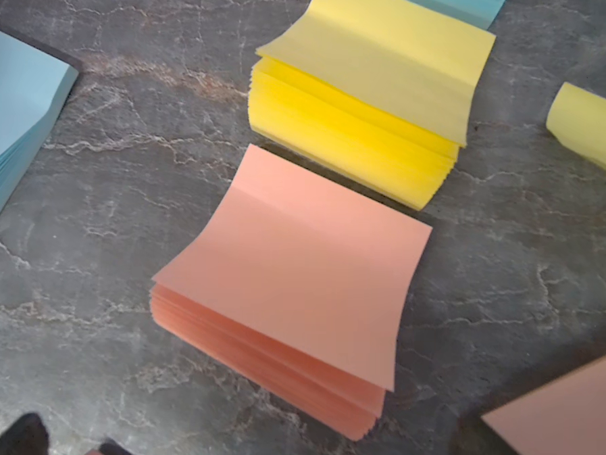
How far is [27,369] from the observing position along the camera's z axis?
0.17 m

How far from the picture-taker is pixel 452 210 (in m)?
0.19

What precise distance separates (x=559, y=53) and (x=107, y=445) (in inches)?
9.29

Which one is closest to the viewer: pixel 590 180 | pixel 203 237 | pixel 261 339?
pixel 261 339

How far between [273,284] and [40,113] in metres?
0.13

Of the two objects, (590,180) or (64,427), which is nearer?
(64,427)

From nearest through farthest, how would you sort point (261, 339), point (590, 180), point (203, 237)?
point (261, 339)
point (203, 237)
point (590, 180)

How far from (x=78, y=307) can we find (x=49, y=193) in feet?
0.16

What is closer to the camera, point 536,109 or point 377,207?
point 377,207

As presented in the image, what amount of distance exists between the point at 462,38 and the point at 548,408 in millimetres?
132

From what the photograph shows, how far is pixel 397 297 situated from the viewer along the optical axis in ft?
0.56

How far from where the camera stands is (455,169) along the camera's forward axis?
193 millimetres

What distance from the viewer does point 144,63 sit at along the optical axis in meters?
0.20

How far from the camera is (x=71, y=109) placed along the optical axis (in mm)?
196

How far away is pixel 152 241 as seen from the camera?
18.5 centimetres

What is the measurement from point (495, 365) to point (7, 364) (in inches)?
7.36

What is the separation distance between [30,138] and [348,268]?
14.9 centimetres

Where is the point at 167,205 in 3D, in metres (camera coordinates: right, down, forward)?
(-0.059, -0.009, 0.188)

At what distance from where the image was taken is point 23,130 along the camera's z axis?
0.620ft

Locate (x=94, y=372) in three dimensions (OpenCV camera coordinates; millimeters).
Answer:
(-83, 53, 174)

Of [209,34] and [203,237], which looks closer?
[203,237]

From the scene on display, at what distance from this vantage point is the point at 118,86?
0.20 meters

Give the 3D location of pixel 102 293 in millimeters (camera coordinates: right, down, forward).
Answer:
(-83, 25, 180)
